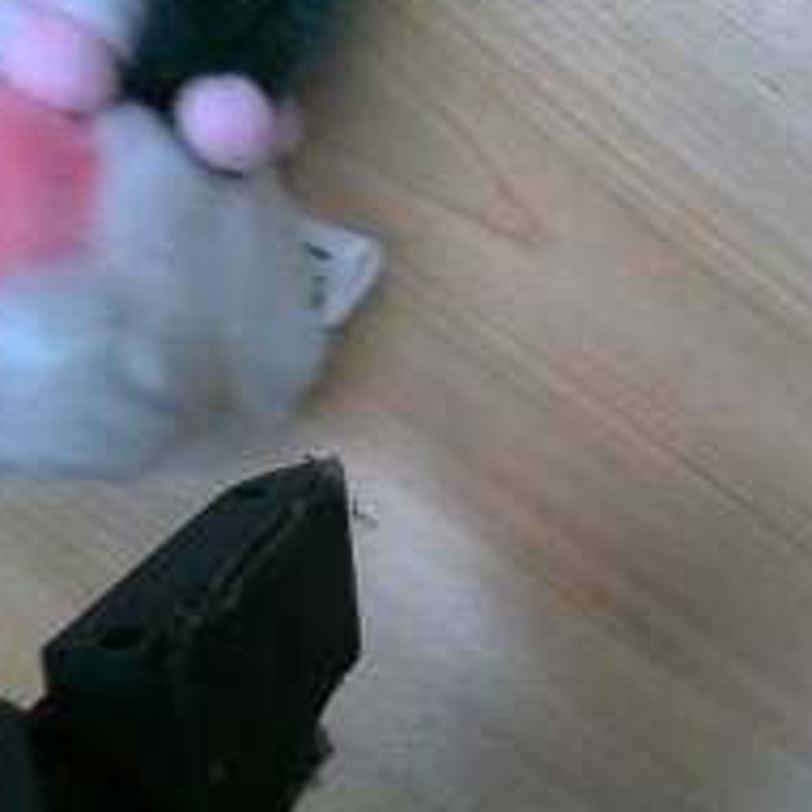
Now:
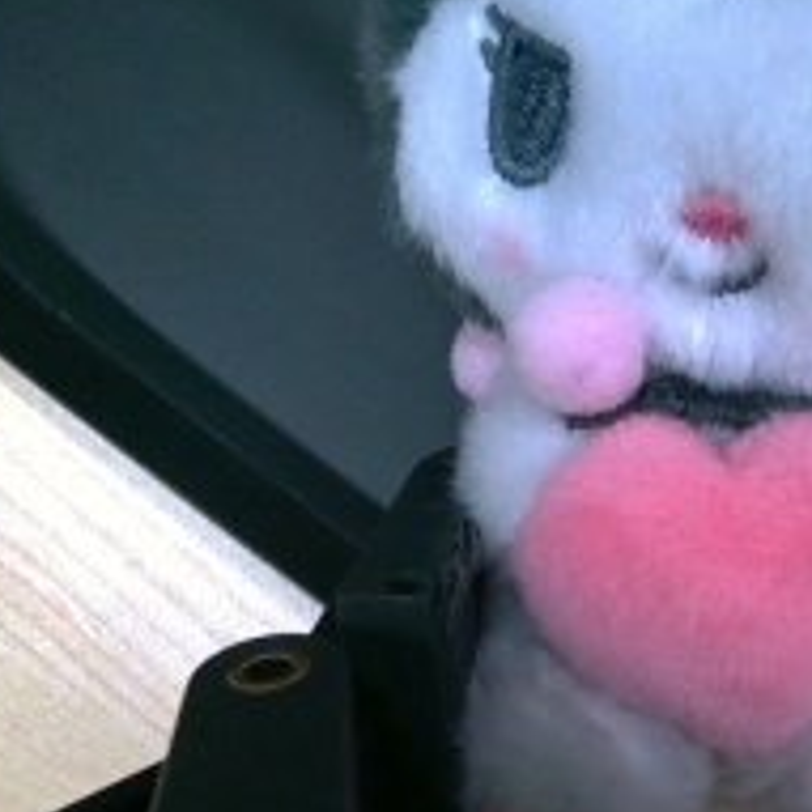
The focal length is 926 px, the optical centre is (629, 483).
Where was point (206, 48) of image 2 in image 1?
out of view
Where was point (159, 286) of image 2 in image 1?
out of view
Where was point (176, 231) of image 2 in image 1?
out of view
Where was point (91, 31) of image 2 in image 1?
out of view
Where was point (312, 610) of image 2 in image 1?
out of view
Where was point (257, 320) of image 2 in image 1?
out of view
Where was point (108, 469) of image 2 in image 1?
out of view
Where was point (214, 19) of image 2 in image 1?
out of view
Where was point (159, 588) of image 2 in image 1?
out of view
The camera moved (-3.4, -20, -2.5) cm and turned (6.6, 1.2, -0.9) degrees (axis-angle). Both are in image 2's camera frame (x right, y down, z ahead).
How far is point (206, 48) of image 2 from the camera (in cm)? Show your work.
Same point in image 1: out of view, so can't triangulate
Depth by eye ≈ 15.6 cm
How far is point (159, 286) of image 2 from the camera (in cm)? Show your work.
Same point in image 1: out of view, so can't triangulate
Depth by eye ≈ 15.7 cm
